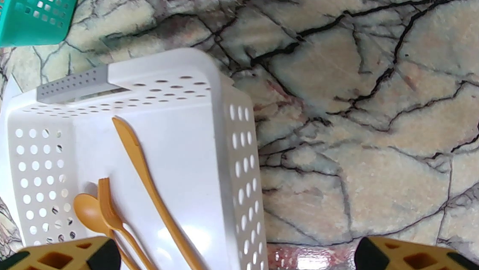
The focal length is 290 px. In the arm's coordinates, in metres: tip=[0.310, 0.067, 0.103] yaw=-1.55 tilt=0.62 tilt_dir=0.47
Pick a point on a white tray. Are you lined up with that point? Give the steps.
White tray: pixel (192, 122)
Spot straight below the gripper: (288, 177)
Gap right in the picture ≈ -0.072 m
Gap up in the picture ≈ 0.039 m
Picture right, in the arm's axes = (cos(yaw), sin(yaw)) = (cos(-1.55), sin(-1.55)) = (0.021, -1.000)
Picture up, in the arm's axes = (-sin(yaw), cos(yaw)) = (1.000, 0.021)
Move = gap right × picture right + gap up × picture up = -0.072 × (0.021, -1.000) + 0.039 × (1.000, 0.021) = (0.037, 0.073) m
New position = tip + move = (0.310, 0.067) + (0.037, 0.073) = (0.347, 0.140) m
Length of the move = √(0.037² + 0.073²) = 0.082 m
Lined up (within 0.02 m)? 0.082 ≥ 0.02, so no
